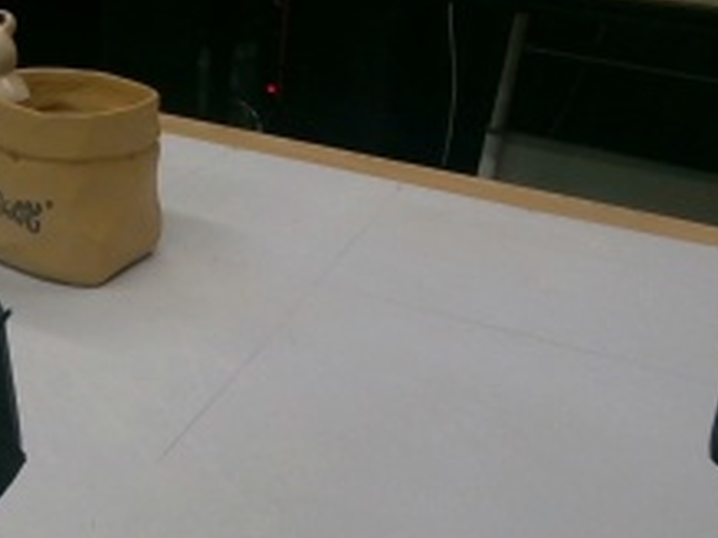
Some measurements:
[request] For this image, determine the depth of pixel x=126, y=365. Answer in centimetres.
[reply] 25.8
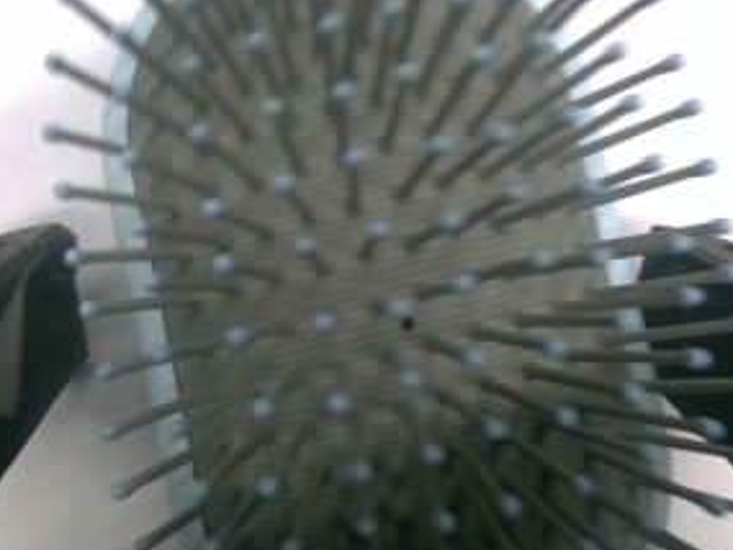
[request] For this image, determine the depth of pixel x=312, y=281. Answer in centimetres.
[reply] 8.7
